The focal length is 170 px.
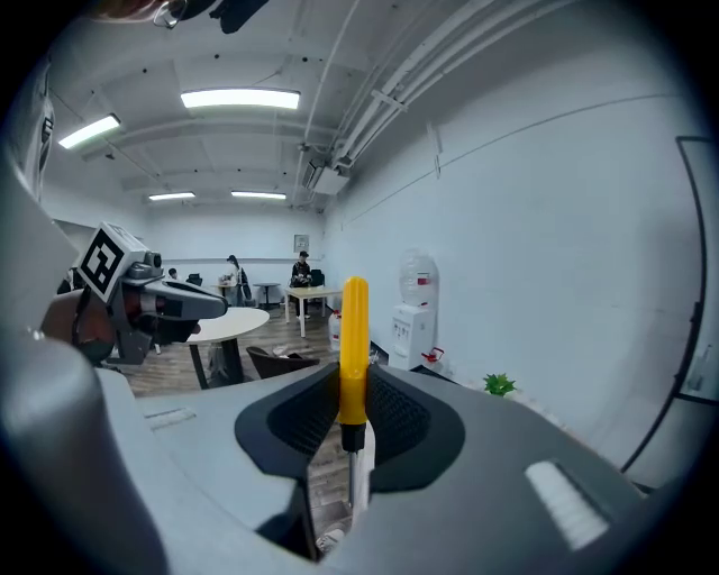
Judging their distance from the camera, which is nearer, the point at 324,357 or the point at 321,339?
the point at 324,357

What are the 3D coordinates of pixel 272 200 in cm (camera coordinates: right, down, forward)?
(-228.1, -220.4, 397.3)

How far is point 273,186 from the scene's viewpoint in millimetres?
3509

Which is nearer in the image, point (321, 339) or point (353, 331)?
point (353, 331)

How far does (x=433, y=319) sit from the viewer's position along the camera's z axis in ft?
4.61

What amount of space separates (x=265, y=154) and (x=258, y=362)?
345.1 cm

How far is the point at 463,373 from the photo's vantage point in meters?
1.13

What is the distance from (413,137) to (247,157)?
2988mm

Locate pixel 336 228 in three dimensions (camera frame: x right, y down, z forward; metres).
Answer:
(-0.503, -1.259, 3.774)

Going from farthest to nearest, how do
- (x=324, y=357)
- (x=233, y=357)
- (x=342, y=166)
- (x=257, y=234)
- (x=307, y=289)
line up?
(x=257, y=234)
(x=307, y=289)
(x=342, y=166)
(x=324, y=357)
(x=233, y=357)

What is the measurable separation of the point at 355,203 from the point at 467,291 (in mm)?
2428

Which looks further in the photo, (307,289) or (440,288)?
(307,289)

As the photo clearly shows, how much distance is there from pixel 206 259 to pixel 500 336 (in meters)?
5.76

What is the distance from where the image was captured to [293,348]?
88.22 inches

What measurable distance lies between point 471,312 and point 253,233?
496.1 centimetres

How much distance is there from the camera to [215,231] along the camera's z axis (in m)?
3.63

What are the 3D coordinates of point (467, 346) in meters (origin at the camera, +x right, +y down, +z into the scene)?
(0.835, 0.482, 1.122)

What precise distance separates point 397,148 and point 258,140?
2.27 m

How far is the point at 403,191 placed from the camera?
172.7cm

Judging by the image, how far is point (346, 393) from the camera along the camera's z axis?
0.313 feet

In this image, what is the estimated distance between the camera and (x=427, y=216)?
4.786 feet

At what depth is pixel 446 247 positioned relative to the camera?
1300 millimetres

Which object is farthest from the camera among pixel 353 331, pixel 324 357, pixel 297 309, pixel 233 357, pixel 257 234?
pixel 257 234
